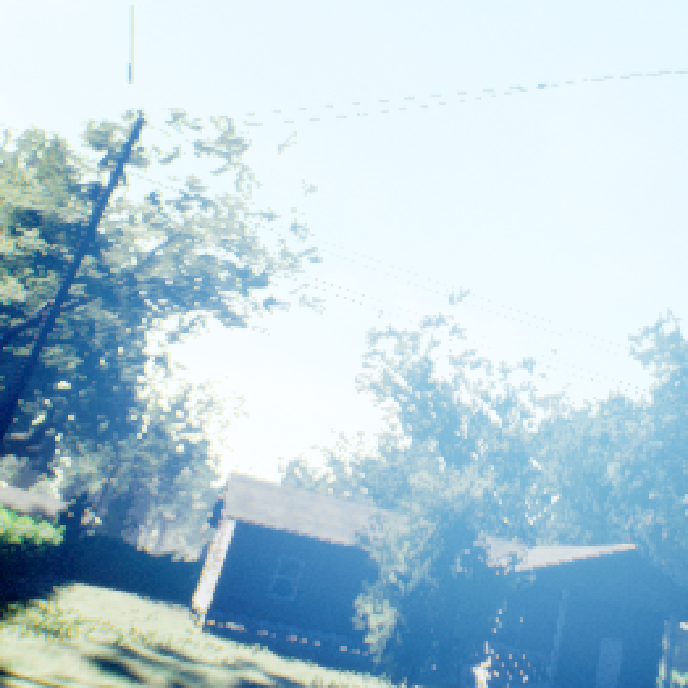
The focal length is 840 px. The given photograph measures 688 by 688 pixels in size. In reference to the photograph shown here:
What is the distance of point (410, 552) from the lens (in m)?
19.0

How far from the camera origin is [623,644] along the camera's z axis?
38145mm

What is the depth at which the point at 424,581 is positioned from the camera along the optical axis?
18357 millimetres

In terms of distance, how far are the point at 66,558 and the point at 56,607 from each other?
2559cm

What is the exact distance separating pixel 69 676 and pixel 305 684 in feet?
21.5

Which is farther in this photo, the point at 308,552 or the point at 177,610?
the point at 177,610

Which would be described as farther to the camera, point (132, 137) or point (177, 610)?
point (177, 610)

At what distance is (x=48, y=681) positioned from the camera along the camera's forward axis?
71.5ft

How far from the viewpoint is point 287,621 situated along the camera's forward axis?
36.1m

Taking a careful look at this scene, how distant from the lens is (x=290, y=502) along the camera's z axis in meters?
39.2

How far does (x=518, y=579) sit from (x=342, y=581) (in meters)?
18.9

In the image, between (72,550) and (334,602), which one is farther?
(72,550)

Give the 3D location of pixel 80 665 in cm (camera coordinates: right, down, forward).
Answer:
(-607, 784, 2360)

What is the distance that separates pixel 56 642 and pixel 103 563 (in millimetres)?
32134

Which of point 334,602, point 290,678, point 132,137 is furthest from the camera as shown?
point 334,602

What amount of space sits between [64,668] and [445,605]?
10298 millimetres

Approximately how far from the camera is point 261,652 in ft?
102

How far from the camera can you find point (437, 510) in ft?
62.2

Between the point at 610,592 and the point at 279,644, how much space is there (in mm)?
14794

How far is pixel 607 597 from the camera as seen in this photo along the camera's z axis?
33331 millimetres

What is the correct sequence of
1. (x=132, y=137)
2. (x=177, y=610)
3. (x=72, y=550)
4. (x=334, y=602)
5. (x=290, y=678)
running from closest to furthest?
(x=132, y=137) < (x=290, y=678) < (x=334, y=602) < (x=177, y=610) < (x=72, y=550)

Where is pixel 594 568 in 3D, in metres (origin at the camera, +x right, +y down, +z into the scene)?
(10.34, 9.08, 33.49)

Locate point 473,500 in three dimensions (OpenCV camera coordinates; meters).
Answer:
(3.07, 3.48, 18.94)
